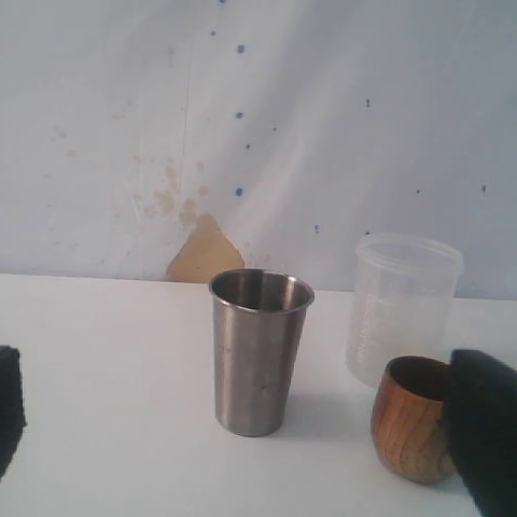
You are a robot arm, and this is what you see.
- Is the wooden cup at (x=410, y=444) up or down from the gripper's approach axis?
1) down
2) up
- 1
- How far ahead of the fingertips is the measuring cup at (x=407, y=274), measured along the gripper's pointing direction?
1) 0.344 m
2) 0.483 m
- 1
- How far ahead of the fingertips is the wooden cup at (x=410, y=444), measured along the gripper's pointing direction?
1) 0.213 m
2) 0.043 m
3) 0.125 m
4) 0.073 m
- 1
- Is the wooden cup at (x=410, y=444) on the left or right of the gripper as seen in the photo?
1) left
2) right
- 2
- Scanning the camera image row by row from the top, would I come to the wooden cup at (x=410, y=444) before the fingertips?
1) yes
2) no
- 2
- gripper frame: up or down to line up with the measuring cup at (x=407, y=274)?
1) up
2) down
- 2
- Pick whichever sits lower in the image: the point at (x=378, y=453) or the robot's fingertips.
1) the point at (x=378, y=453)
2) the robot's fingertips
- 1
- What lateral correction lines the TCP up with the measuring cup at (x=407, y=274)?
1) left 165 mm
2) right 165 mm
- 2
